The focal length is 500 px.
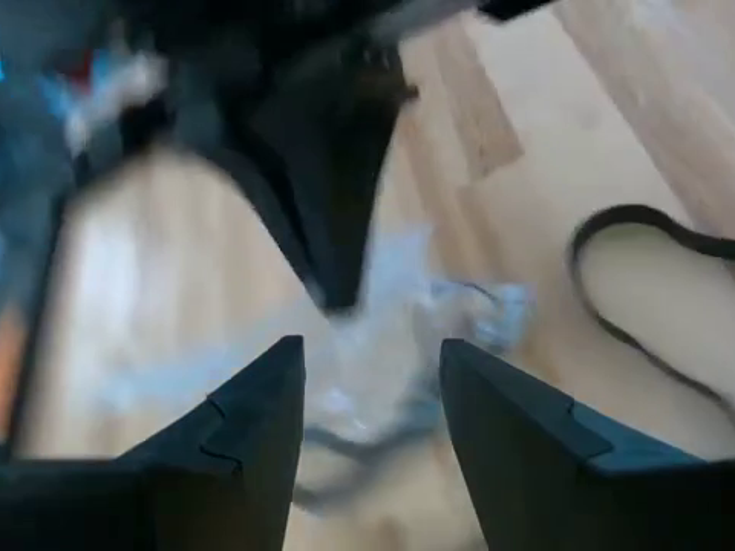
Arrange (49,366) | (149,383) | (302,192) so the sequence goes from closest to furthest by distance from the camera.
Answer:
(302,192) → (149,383) → (49,366)

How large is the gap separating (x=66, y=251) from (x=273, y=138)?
17.98 inches

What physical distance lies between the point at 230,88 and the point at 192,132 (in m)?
0.02

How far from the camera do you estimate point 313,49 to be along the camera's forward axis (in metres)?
0.14

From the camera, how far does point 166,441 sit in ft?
0.20

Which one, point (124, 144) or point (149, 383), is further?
point (149, 383)

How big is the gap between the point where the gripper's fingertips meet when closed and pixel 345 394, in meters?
0.16

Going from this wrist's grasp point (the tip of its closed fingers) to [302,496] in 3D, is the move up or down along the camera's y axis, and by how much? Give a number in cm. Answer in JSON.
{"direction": "down", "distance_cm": 9.4}

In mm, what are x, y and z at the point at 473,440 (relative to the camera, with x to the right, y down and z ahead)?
(18, 28, 87)

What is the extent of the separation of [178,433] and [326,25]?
0.12m

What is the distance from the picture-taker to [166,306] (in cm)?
37.5

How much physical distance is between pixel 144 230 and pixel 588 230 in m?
0.36

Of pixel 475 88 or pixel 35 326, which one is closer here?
pixel 475 88

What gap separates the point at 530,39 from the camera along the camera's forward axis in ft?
0.99

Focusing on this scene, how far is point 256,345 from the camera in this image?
311 mm

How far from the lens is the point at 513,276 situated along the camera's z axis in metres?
0.24

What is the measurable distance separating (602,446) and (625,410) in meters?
0.16

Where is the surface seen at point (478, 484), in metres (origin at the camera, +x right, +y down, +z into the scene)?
(0.019, 0.036, 0.085)

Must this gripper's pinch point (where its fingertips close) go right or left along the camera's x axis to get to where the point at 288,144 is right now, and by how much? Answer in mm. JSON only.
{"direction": "left", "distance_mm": 26}

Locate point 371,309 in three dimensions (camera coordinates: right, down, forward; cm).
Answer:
(0.1, 1.9, 27.9)

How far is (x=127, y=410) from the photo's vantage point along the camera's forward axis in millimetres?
347

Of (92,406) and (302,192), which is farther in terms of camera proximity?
(92,406)

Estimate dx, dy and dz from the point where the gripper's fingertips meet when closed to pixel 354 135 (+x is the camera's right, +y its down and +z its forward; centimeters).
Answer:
(-0.7, -6.5, 5.1)

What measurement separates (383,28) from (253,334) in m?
0.22

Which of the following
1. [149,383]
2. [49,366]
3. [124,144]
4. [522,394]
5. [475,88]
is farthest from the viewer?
[49,366]

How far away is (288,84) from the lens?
139 mm

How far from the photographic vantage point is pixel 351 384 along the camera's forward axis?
26.4 cm
